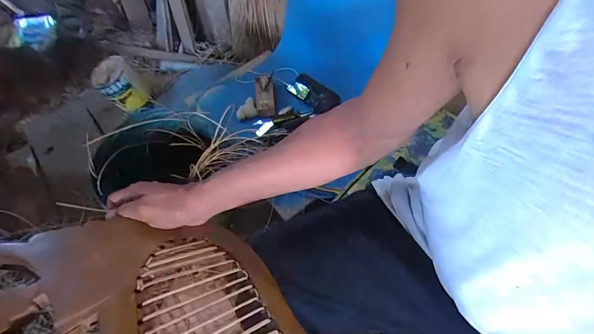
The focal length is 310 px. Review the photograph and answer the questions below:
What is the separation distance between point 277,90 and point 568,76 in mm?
877

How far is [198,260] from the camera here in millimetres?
390

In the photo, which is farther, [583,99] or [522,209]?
[522,209]

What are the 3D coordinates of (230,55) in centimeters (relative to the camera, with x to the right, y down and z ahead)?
(-29.8, -49.7, 139.0)

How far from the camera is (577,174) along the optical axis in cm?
16.7

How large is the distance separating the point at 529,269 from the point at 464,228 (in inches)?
2.29

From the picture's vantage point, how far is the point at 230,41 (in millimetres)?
1437

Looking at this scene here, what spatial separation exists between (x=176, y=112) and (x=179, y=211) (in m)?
0.502

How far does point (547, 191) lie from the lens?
0.616 feet

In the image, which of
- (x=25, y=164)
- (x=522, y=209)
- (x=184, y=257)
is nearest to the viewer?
(x=522, y=209)

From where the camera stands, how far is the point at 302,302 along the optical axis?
43.5 cm

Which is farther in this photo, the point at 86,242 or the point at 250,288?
the point at 250,288

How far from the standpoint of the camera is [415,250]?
40.6 centimetres

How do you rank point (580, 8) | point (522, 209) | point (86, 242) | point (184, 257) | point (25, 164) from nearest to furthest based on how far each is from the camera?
1. point (580, 8)
2. point (522, 209)
3. point (86, 242)
4. point (184, 257)
5. point (25, 164)

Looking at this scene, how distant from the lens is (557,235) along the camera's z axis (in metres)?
0.198

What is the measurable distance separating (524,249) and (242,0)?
4.065 feet

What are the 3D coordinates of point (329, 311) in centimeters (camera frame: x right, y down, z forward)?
(4.6, 20.0, 43.1)

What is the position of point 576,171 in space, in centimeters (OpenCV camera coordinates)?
(15.0, 0.2, 16.7)

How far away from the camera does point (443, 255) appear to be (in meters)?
0.339

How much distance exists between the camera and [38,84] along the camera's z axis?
1564 mm

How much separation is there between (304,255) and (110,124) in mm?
1191

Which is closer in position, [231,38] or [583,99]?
[583,99]

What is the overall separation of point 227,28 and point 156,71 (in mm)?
498
